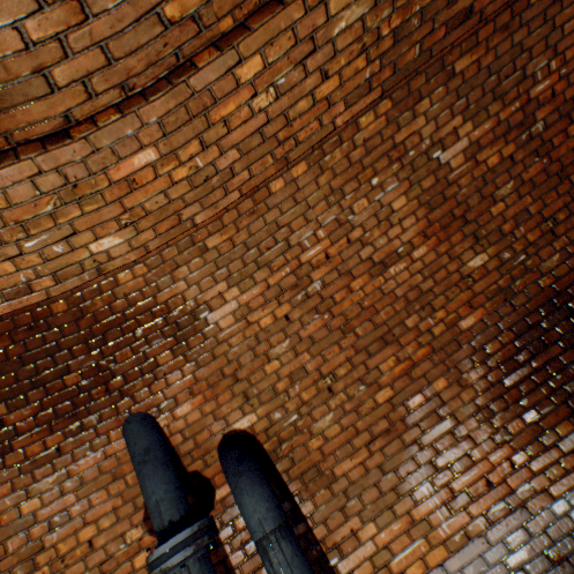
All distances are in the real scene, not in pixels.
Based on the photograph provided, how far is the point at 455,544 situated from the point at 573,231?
2.64 metres

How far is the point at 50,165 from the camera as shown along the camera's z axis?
1.44 metres

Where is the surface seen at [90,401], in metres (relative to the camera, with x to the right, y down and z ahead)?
(-1.39, 0.80, 2.63)

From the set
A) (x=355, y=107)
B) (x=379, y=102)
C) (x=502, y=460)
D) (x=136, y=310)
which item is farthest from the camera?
(x=502, y=460)

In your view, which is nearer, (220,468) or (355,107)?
(355,107)

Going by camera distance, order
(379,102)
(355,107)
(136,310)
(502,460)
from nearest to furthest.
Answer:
(355,107) → (379,102) → (136,310) → (502,460)

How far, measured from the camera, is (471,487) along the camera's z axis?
118 inches

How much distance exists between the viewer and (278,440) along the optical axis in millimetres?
3159

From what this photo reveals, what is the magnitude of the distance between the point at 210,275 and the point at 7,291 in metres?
1.17

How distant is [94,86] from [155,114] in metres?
0.24

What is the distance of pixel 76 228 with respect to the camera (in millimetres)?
1743

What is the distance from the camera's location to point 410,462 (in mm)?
3120

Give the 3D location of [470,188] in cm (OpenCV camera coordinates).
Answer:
(147, -79, 295)

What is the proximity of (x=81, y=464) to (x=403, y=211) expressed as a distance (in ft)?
9.98

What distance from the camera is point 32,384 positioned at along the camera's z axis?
238 centimetres

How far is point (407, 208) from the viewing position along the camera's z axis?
2888 millimetres

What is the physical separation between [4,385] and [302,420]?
214 centimetres

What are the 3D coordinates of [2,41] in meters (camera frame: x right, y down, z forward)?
(-0.88, -0.76, 1.08)

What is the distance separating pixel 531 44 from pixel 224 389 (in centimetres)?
339

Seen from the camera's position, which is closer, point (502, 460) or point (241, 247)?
point (241, 247)

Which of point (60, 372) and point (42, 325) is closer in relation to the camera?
point (42, 325)

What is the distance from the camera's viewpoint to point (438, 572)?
9.52 ft

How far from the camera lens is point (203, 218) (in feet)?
7.11
